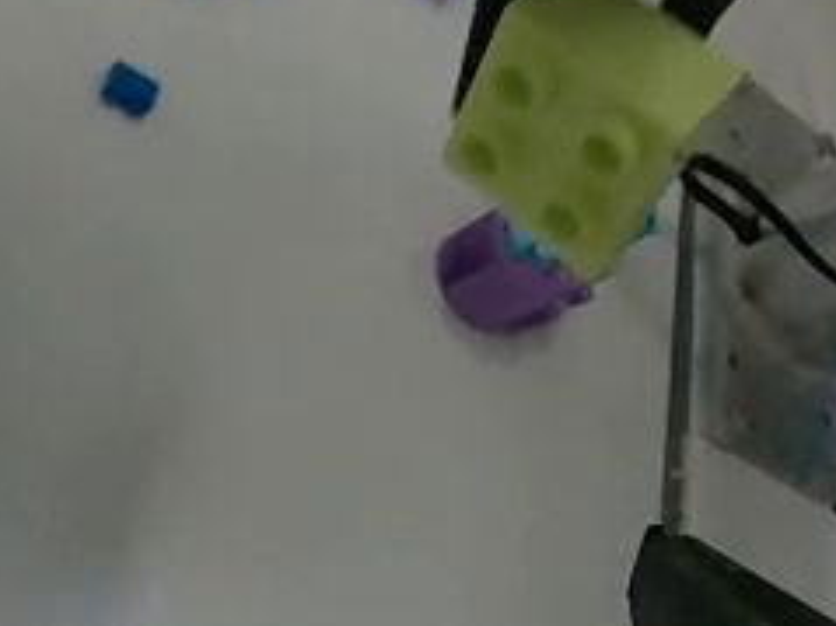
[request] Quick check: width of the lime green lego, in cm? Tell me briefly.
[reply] Just about 3.2 cm.
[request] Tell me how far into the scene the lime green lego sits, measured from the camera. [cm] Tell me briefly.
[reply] Somewhere near 19.6 cm.
